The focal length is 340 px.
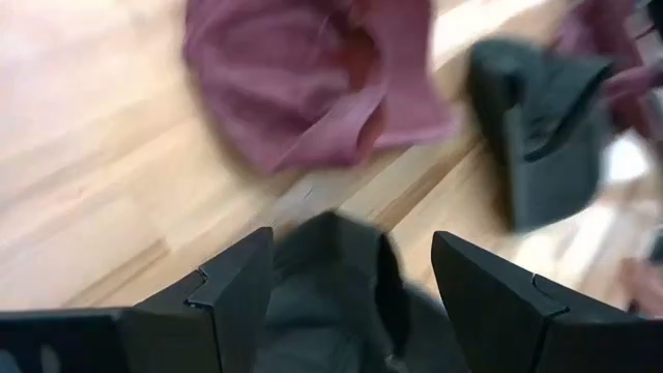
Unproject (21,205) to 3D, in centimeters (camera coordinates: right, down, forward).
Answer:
(-16.3, 0.8, 17.3)

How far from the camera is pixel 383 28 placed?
28.4cm

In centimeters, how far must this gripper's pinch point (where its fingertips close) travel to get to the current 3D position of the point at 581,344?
6.4

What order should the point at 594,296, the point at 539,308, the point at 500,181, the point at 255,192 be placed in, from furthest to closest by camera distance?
the point at 594,296
the point at 500,181
the point at 255,192
the point at 539,308

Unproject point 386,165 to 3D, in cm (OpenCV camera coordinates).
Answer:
(4.6, -2.2, 29.2)

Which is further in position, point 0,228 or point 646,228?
point 646,228

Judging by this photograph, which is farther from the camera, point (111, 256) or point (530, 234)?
point (530, 234)

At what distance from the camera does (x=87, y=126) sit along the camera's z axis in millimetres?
191

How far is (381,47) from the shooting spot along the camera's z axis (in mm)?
272

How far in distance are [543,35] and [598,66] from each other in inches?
5.13

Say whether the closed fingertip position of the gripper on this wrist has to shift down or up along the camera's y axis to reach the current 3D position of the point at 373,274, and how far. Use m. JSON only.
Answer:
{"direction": "down", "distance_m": 0.031}

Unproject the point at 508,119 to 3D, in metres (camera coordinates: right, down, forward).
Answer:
(0.156, -0.063, 0.300)

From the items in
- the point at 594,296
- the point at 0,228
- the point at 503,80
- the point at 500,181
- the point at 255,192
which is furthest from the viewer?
the point at 594,296

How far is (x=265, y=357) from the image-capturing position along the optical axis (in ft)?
0.718

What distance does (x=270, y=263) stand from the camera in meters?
0.099

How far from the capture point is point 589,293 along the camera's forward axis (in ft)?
1.384

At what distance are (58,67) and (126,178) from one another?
0.072 meters

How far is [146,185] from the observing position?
20.2 centimetres

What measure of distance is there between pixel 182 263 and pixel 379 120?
162mm

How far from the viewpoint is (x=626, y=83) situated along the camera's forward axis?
423 mm

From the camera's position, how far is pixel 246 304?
7.8cm

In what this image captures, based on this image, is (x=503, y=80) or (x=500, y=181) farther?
(x=500, y=181)

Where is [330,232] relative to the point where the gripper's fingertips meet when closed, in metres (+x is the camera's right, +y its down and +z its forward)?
(-0.012, 0.009, 0.112)

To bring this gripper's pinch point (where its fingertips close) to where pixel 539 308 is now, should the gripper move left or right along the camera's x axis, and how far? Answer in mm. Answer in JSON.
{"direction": "right", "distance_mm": 28}

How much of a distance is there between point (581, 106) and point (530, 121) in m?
0.050

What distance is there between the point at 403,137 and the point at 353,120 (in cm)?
4.6

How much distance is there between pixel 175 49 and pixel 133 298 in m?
0.159
